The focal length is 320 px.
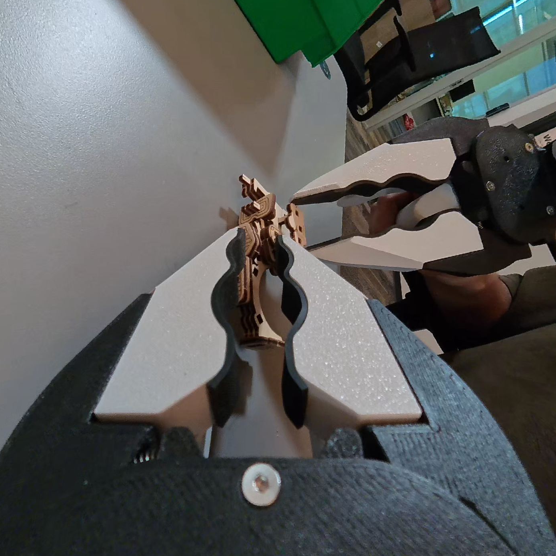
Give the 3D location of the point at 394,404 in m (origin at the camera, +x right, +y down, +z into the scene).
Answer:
(0.024, 0.026, 0.068)

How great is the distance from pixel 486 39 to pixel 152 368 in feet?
6.829

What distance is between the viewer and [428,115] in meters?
4.150

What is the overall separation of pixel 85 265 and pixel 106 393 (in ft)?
0.187

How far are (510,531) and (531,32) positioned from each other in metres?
4.242

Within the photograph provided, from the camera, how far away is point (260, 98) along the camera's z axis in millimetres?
241

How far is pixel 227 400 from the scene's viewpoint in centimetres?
7.5

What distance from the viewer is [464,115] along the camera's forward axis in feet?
13.555

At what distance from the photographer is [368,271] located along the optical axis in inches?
100.57

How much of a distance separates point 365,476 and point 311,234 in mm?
210

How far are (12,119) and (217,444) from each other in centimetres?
13.8

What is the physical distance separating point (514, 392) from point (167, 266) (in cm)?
31.1

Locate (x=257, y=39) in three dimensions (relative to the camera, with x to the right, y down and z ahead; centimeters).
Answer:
(-1.8, -20.2, 26.3)

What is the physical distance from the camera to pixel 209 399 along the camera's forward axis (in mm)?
69

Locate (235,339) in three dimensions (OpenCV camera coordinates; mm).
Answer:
(-21, 29, 154)

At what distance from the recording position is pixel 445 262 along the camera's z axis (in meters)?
0.179

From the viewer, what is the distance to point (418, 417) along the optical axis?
66 millimetres

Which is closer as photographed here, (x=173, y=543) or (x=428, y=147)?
(x=173, y=543)

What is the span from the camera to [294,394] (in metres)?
0.075
